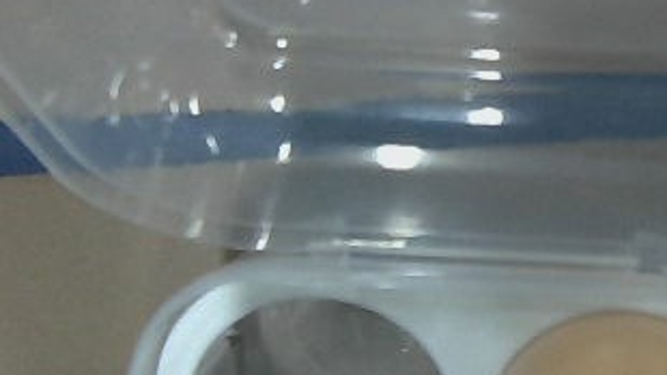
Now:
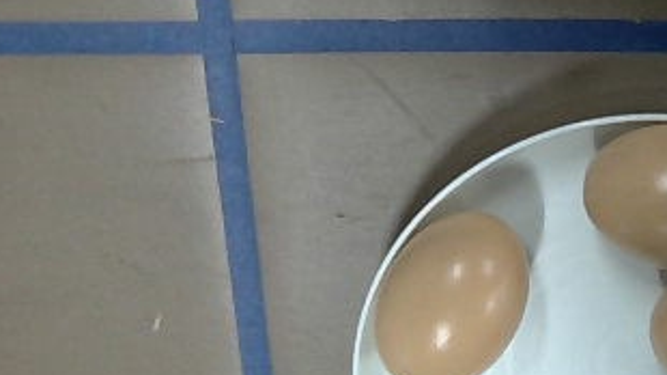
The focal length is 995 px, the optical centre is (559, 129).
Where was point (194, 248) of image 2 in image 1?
out of view
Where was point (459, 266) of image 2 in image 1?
out of view
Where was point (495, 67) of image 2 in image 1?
out of view
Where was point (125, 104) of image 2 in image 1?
out of view
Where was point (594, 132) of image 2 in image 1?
out of view
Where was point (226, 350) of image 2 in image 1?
out of view
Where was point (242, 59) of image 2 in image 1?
out of view
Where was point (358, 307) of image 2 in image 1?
out of view
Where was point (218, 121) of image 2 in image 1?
out of view
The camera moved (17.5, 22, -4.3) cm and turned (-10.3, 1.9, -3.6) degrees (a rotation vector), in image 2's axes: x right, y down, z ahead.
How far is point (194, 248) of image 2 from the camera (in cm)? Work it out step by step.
In image 1: out of view, so can't triangulate
Depth by eye ≈ 32.0 cm
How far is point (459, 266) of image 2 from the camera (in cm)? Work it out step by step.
In image 1: out of view, so can't triangulate
Depth by eye ≈ 28.6 cm
